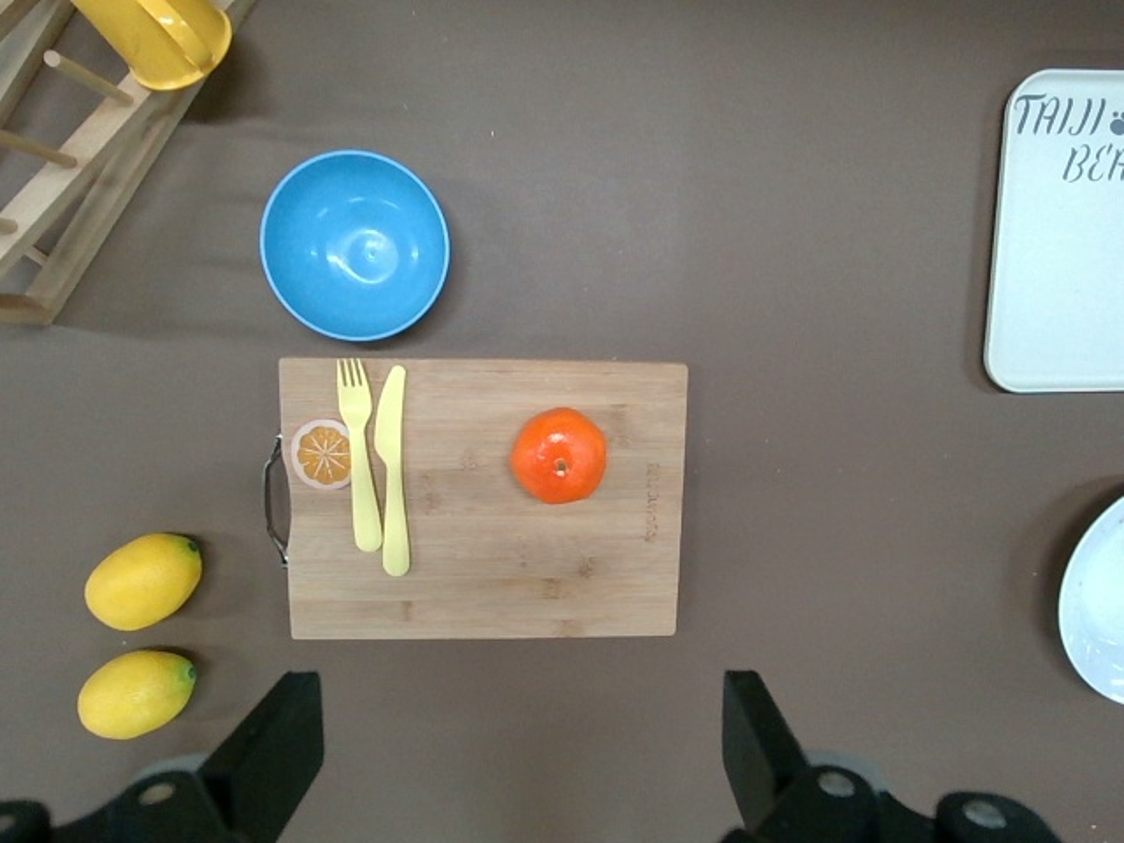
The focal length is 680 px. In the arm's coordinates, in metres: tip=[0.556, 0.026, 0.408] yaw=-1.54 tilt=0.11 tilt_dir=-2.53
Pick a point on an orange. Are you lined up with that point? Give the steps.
Orange: at (559, 448)
Going straight down, the gripper lands at: (525, 423)
Gap right in the image: about 0.025 m
Gap up in the image: about -0.015 m
Image right, in the arm's axes = (cos(yaw), sin(yaw)) = (cos(-1.54), sin(-1.54)) = (0.031, -1.000)
Image up, in the arm's axes = (-sin(yaw), cos(yaw)) = (1.000, 0.031)
Move = gap right * image right + gap up * image up = 0.025 * (0.031, -1.000) + (-0.015) * (1.000, 0.031) = (-0.014, -0.025) m
New position = tip + move = (0.556, 0.026) + (-0.014, -0.025) = (0.542, 0.001) m
Distance to move = sqrt((-0.014)^2 + (-0.025)^2) = 0.029 m
Lined up (within 0.02 m)? 0.029 >= 0.02, so no
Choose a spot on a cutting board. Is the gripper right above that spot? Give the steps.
Cutting board: at (510, 566)
Going straight down, the gripper lands at: (525, 423)
Gap right in the image: about -0.017 m
Gap up in the image: about -0.126 m
Image right, in the arm's axes = (cos(yaw), sin(yaw)) = (cos(-1.54), sin(-1.54)) = (0.031, -1.000)
Image up, in the arm's axes = (-sin(yaw), cos(yaw)) = (1.000, 0.031)
Move = gap right * image right + gap up * image up = -0.017 * (0.031, -1.000) + (-0.126) * (1.000, 0.031) = (-0.127, 0.013) m
New position = tip + move = (0.556, 0.026) + (-0.127, 0.013) = (0.429, 0.039) m
Distance to move = sqrt((-0.127)^2 + 0.013^2) = 0.128 m
Lined up (within 0.02 m)? 0.128 >= 0.02, so no
